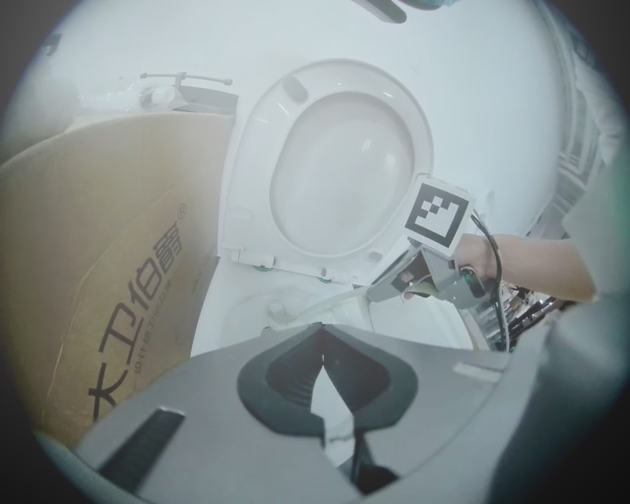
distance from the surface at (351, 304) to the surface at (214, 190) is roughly 0.519 m
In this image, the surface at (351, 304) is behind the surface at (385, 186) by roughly 0.121 m.
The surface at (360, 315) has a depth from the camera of 0.367 m.
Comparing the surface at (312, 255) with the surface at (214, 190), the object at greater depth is the surface at (214, 190).
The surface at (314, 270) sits 0.368 m from the camera.
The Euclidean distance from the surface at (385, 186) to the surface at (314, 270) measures 0.247 m.
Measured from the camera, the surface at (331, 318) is 0.390 m away.
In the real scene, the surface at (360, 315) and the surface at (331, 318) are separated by 0.081 m, point to point.
